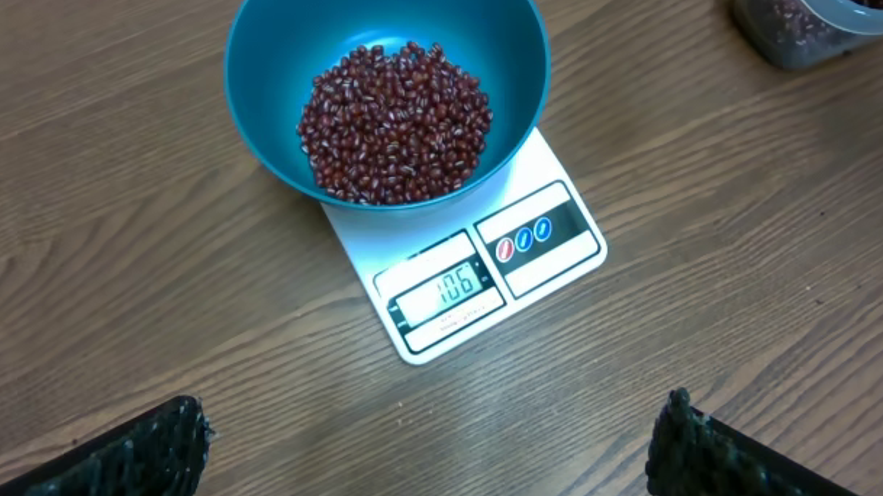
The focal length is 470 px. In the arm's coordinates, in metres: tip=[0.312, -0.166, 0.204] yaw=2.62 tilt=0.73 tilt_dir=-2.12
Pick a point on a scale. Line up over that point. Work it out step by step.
Scale: pixel (461, 261)
Where the gripper would land: (427, 401)
Gap right in the picture: about 0.021 m
Gap up in the picture: about 0.086 m
Picture right, in the arm's axes = (cos(yaw), sin(yaw)) = (cos(2.62), sin(2.62)) = (-0.867, 0.498)
Picture up, in the arm's axes = (-sin(yaw), cos(yaw)) = (-0.498, -0.867)
Move = gap right * picture right + gap up * picture up = 0.021 * (-0.867, 0.498) + 0.086 * (-0.498, -0.867) = (-0.061, -0.064) m
New position = tip + move = (0.312, -0.166) + (-0.061, -0.064) = (0.251, -0.230) m
Length of the move = sqrt((-0.061)^2 + (-0.064)^2) = 0.088 m
Lined up to begin with (within 0.02 m)? 0.088 >= 0.02, so no
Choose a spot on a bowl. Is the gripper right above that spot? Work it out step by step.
Bowl: pixel (295, 34)
Where the gripper would land: (427, 401)
Gap right in the picture: about -0.083 m
Gap up in the picture: about 0.212 m
Picture right, in the arm's axes = (cos(yaw), sin(yaw)) = (cos(2.62), sin(2.62)) = (-0.867, 0.498)
Picture up, in the arm's axes = (-sin(yaw), cos(yaw)) = (-0.498, -0.867)
Move = gap right * picture right + gap up * picture up = -0.083 * (-0.867, 0.498) + 0.212 * (-0.498, -0.867) = (-0.034, -0.225) m
New position = tip + move = (0.312, -0.166) + (-0.034, -0.225) = (0.278, -0.391) m
Length of the move = sqrt((-0.034)^2 + (-0.225)^2) = 0.228 m
Lined up (within 0.02 m)? 0.228 >= 0.02, so no
